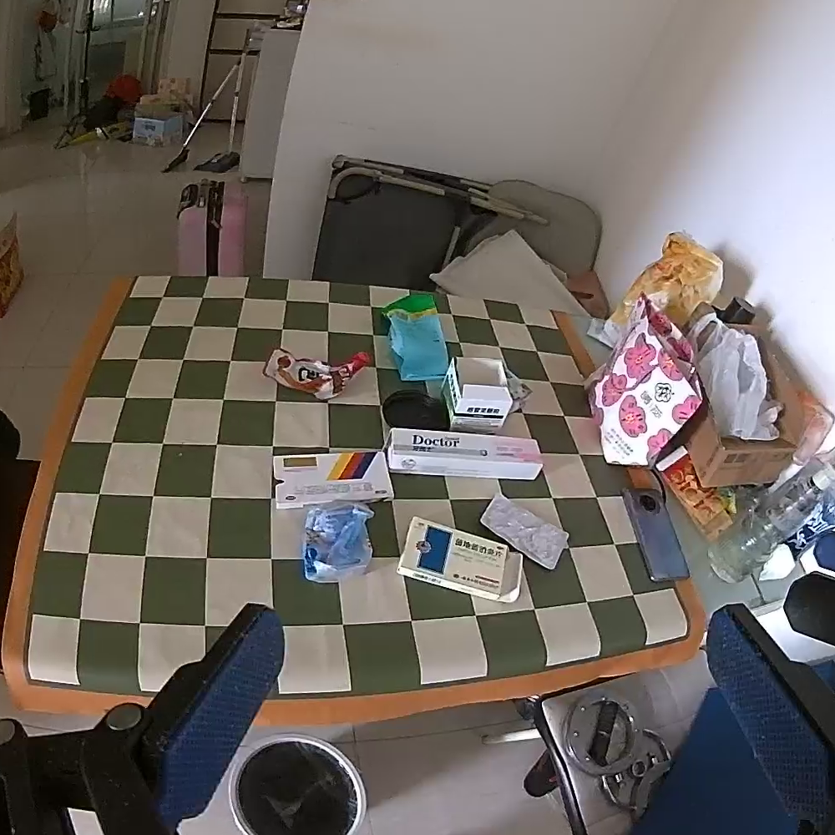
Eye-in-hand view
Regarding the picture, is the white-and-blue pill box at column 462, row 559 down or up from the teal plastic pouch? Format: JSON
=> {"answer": "down"}
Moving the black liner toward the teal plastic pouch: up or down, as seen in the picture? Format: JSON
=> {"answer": "up"}
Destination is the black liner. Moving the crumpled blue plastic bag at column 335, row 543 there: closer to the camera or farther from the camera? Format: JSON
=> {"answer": "farther"}
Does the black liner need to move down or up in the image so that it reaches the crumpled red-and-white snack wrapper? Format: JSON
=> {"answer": "up"}
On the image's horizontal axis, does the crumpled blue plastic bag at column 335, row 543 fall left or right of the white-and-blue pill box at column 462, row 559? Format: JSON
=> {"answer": "left"}
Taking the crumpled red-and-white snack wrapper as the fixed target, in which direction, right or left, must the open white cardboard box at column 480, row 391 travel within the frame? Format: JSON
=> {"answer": "left"}
